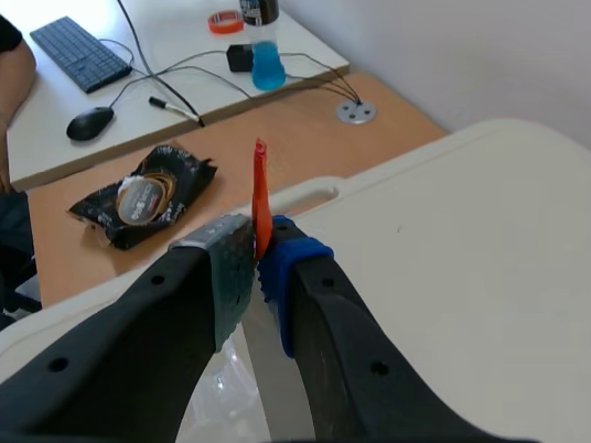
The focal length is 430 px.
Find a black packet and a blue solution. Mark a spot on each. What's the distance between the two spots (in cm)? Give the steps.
Black packet: at (194, 174), depth ≈ 68.8 cm
Blue solution: at (267, 69), depth ≈ 86.7 cm
Gap across the image ≈ 25.3 cm
Depth gap = 86.7 − 68.8 = 17.9 cm
Straight-line distance = √(gap across the image² + depth gap²) = √(25.3² + 17.9²) = 31.0 cm
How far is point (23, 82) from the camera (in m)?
0.932
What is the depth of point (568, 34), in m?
0.495
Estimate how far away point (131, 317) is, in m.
0.076
